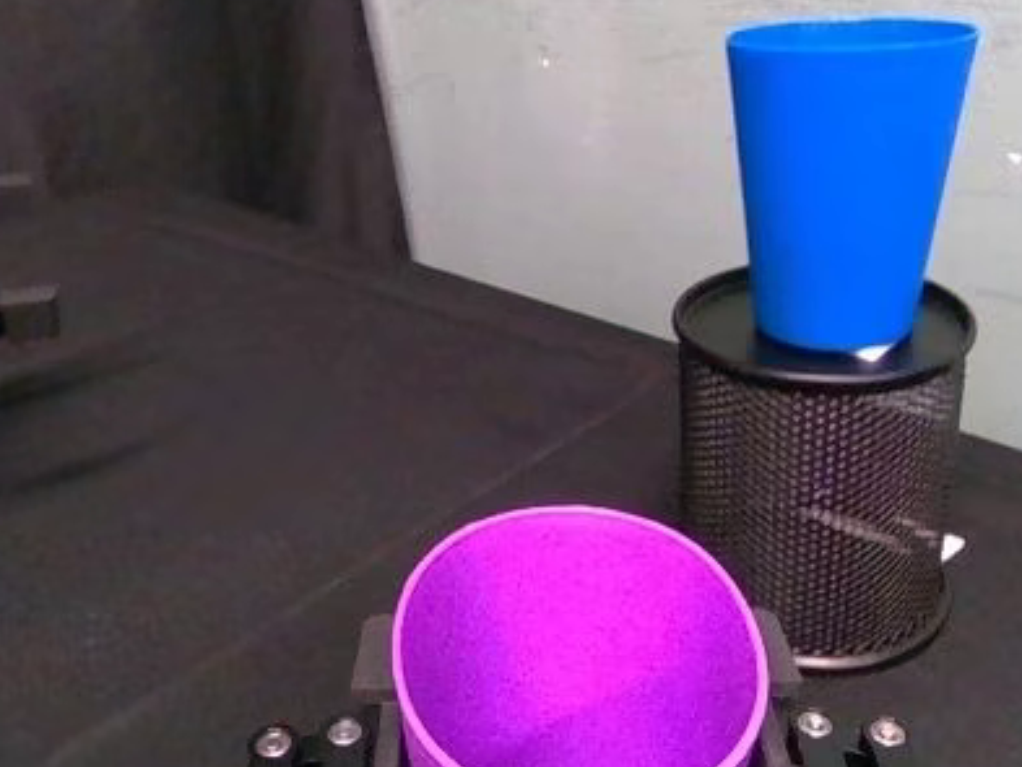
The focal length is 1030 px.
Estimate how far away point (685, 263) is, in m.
0.856
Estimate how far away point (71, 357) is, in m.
0.552
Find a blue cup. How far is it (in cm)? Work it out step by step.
Pixel: (849, 178)
Endpoints: (742, 188), (945, 188)
Apparent size = 945 - 742 = 203 px
True size ≈ 5.1 cm
Distance from the camera = focal length * true size / apparent size = 1030 * 5.1 / 203 = 25.9 cm
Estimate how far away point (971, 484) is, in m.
0.382
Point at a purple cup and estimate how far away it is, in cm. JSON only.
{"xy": [576, 674], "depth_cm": 17.0}
